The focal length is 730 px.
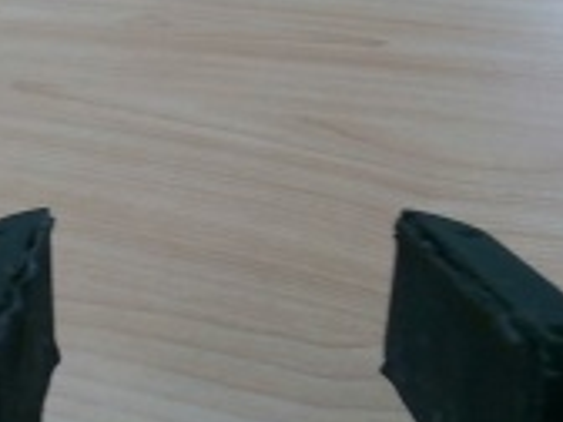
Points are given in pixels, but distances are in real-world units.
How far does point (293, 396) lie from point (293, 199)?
0.07 metres

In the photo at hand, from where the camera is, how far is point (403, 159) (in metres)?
0.26

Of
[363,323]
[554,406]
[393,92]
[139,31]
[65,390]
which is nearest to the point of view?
[554,406]

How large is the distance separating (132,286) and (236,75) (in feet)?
0.37

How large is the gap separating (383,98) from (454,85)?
2.8cm

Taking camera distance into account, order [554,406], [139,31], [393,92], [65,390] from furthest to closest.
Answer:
[139,31], [393,92], [65,390], [554,406]

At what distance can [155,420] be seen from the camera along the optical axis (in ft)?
0.59

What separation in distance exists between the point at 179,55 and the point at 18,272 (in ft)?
0.76

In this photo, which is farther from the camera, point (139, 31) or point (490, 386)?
point (139, 31)

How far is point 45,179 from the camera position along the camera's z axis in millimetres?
242

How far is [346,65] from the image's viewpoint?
297 mm

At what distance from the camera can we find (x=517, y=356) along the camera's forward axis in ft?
0.25

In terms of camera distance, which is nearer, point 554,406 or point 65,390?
point 554,406

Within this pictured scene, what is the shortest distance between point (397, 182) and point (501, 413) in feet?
0.57

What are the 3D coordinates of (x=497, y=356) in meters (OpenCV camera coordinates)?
(0.021, 0.015, 0.078)

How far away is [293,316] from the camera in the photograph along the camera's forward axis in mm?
207

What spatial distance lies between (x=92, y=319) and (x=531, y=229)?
136 millimetres

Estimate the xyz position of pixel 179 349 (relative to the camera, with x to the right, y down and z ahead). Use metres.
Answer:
(-0.028, 0.038, 0.196)

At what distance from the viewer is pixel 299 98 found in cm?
28.1

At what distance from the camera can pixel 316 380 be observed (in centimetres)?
19.3

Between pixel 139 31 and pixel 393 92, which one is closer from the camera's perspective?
pixel 393 92

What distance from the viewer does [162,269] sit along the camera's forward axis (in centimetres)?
21.7

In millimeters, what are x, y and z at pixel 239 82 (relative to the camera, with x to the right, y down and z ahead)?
(-17, -50, 286)
